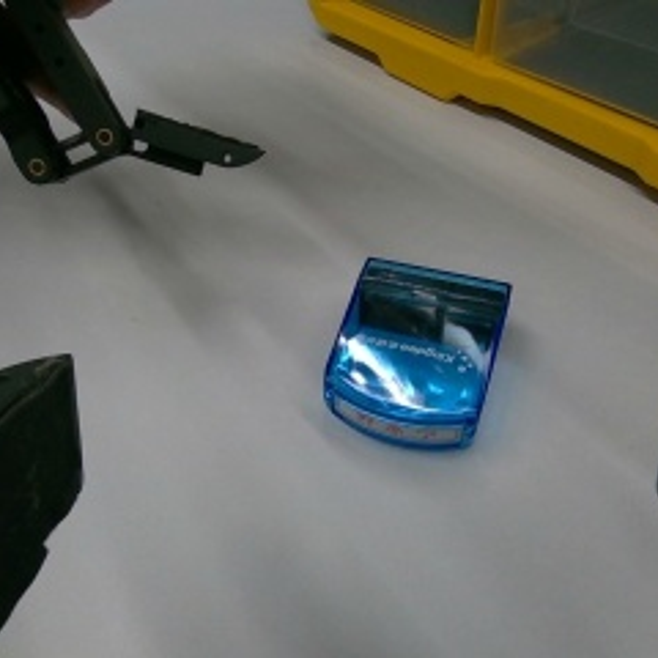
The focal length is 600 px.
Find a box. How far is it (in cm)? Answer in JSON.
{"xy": [418, 355], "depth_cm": 17.9}
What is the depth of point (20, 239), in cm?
26.6
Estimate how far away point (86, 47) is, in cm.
41.2
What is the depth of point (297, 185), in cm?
27.9
